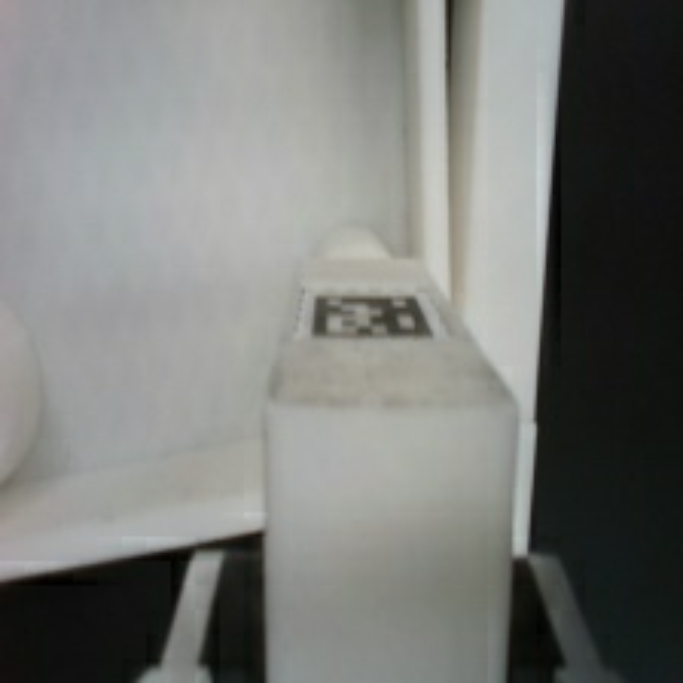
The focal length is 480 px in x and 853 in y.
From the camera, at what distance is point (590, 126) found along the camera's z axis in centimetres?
15.1

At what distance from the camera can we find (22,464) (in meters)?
0.156

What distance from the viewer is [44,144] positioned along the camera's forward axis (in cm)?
14.6

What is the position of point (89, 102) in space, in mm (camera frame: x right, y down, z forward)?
(-77, -39, 145)

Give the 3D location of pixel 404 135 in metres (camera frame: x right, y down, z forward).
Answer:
(0.018, -0.035, 0.150)

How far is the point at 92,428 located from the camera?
158mm

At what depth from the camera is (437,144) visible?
0.412 feet

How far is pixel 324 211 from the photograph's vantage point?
0.500 ft

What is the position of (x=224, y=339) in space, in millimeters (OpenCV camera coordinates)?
(-40, 1, 157)

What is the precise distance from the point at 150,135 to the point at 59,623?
0.100 meters

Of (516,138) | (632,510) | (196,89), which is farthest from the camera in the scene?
(632,510)

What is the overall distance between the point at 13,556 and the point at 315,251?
100 mm

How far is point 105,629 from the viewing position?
0.167 m

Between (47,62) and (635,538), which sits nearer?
(47,62)

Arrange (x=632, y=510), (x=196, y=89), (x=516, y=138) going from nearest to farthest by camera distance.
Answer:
(x=516, y=138) → (x=196, y=89) → (x=632, y=510)

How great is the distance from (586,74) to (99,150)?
0.150 metres

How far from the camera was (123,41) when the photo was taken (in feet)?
0.469

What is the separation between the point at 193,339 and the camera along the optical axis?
6.15 inches

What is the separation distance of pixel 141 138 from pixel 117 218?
0.016 meters

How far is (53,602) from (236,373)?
7.8 centimetres

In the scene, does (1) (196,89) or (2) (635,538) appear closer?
(1) (196,89)

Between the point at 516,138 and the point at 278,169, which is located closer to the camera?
the point at 516,138

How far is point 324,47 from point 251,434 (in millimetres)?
74
